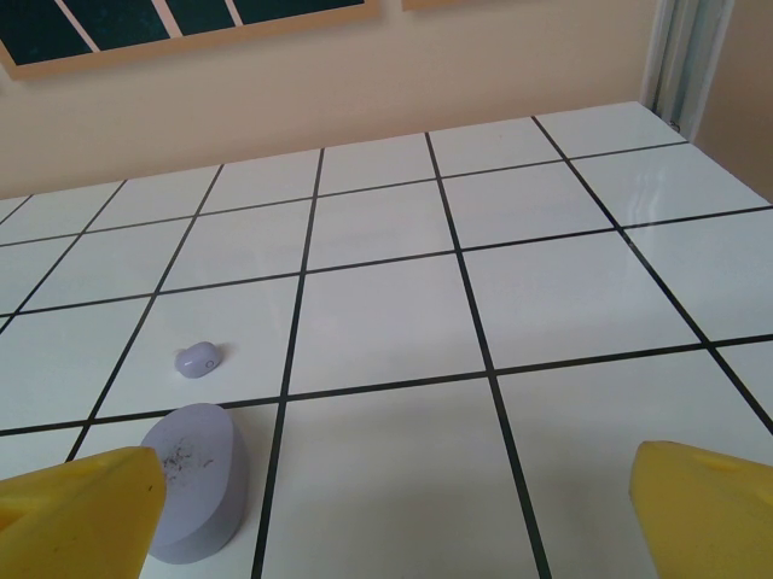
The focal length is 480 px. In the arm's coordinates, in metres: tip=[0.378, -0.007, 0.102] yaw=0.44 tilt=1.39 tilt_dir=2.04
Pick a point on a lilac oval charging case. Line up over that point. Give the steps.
Lilac oval charging case: at (197, 440)
Where the gripper would land: below the image
Offset right in the image ≈ -0.087 m
Offset up in the image ≈ 0.060 m
Image right, in the arm's axes = (cos(yaw), sin(yaw)) = (cos(0.44), sin(0.44)) = (0.905, 0.426)
Image up, in the arm's axes = (-sin(yaw), cos(yaw)) = (-0.426, 0.905)
Move = offset right × image right + offset up × image up = -0.087 × (0.905, 0.426) + 0.060 × (-0.426, 0.905) = (-0.104, 0.017) m
New position = tip + move = (0.378, -0.007) + (-0.104, 0.017) = (0.274, 0.010) m
Length of the move = √((-0.104)² + 0.017²) = 0.105 m
Lined up to begin with (within 0.02 m)? 0.105 ≥ 0.02, so no
